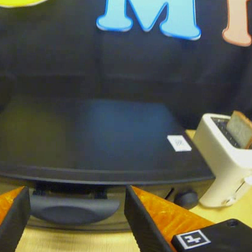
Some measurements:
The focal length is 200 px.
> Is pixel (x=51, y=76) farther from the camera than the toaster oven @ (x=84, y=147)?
Yes
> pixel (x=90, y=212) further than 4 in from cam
Yes
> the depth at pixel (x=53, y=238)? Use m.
Roughly 0.267 m from the viewpoint.
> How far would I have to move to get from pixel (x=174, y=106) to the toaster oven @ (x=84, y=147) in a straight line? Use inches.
Roughly 22.6 in.
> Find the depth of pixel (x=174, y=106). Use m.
Somewhere near 0.746 m.
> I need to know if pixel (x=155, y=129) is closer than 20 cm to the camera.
No
